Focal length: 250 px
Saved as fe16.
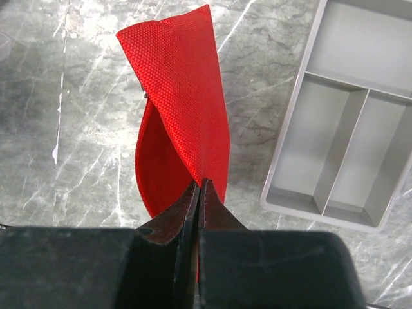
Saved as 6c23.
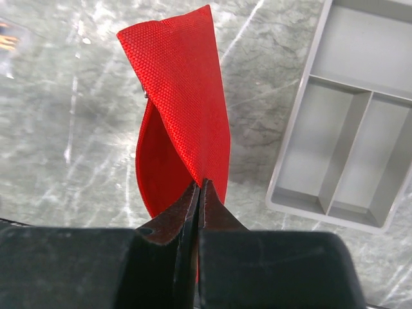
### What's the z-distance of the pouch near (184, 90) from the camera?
Around 4.6 in.

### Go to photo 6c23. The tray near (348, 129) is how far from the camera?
Around 11.0 in.

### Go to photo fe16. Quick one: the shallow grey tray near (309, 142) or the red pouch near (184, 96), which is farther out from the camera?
The shallow grey tray.

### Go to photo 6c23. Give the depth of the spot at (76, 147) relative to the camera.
Around 12.5 in.

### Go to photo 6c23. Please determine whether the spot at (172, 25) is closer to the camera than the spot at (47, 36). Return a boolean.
True

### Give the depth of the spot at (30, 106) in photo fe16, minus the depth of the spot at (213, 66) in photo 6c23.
5.3 in.

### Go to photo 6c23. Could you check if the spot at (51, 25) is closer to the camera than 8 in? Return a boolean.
False

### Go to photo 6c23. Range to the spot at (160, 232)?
Around 2.9 in.

